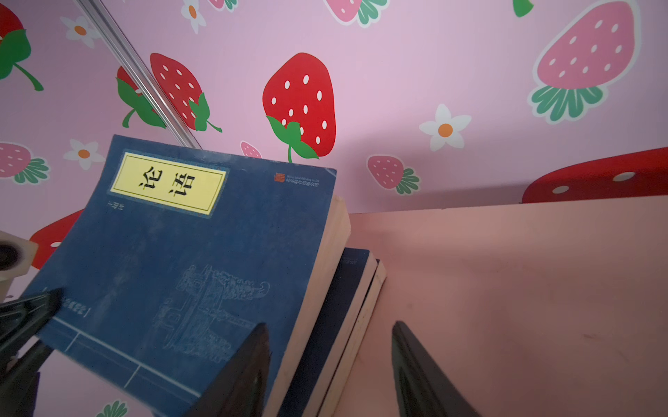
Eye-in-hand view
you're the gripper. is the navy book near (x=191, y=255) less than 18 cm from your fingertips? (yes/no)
Yes
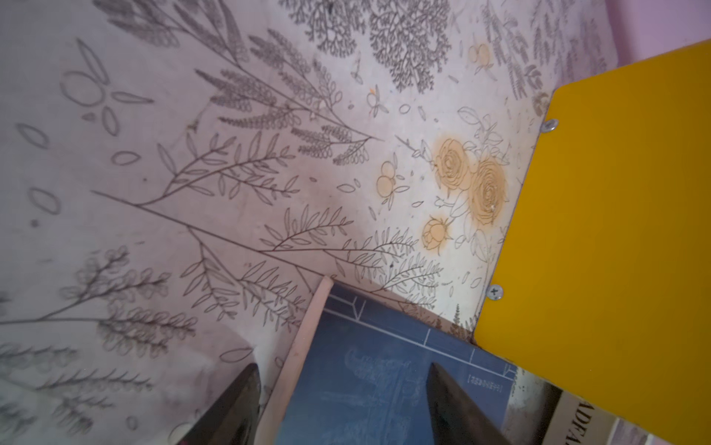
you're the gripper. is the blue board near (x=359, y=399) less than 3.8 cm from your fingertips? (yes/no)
Yes
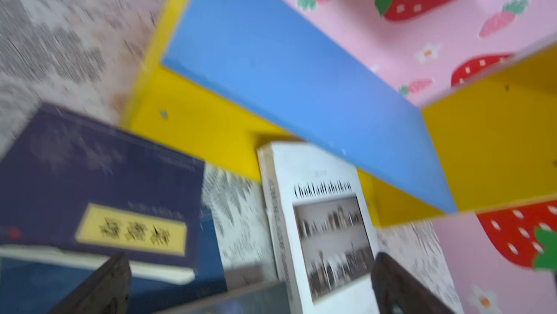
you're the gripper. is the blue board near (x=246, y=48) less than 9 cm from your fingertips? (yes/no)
No
